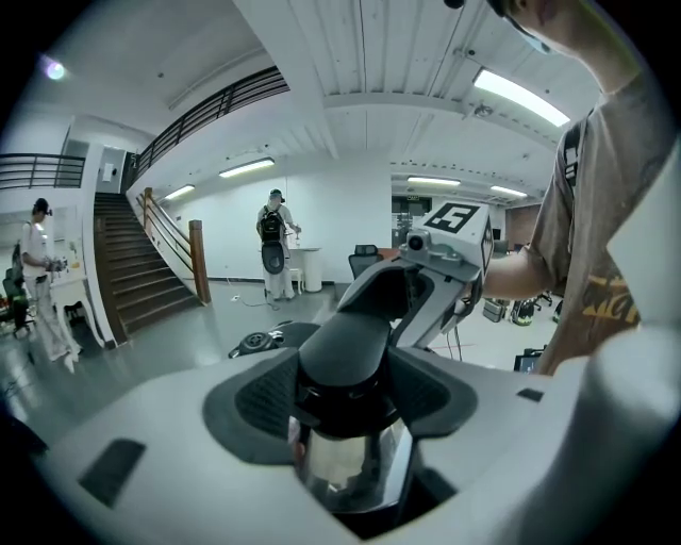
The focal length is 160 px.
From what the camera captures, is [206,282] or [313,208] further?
[313,208]

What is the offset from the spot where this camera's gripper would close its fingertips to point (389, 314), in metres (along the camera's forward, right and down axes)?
(0.094, 0.057, 0.007)

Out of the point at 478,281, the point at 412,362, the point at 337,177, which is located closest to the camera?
the point at 412,362

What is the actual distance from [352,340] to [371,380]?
0.033m

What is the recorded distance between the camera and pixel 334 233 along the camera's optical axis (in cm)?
291.2

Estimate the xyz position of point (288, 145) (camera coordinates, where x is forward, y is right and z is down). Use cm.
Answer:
(233.3, -92.8, -219.6)

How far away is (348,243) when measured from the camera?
2.919m

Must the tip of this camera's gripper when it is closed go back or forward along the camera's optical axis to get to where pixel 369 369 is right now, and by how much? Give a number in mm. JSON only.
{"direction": "back", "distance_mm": 25}

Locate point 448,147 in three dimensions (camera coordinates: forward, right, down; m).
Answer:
(2.140, 1.925, -2.203)

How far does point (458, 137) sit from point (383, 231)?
2093 mm

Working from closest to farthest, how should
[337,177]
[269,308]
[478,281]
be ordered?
[478,281]
[269,308]
[337,177]

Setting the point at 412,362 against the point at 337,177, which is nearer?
the point at 412,362

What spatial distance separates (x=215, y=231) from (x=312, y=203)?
249.3 centimetres

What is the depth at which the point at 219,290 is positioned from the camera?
2.705 metres

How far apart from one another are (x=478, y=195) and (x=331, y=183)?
450.6cm

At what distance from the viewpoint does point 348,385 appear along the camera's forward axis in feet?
0.254

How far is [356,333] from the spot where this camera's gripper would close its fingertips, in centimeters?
0.9

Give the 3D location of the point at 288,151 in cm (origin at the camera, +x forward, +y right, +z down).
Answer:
(256.5, -100.1, -224.8)

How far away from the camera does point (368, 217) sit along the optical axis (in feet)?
9.172

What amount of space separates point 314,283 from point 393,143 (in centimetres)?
284.0

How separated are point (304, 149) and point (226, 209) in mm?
2184

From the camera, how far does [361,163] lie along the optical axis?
2614 millimetres

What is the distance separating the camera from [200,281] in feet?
6.449

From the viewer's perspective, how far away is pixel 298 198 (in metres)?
2.856

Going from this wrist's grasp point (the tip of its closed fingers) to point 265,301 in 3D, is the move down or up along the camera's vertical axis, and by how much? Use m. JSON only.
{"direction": "down", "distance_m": 0.440}

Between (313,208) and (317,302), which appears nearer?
(317,302)

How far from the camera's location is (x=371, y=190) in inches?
106.07
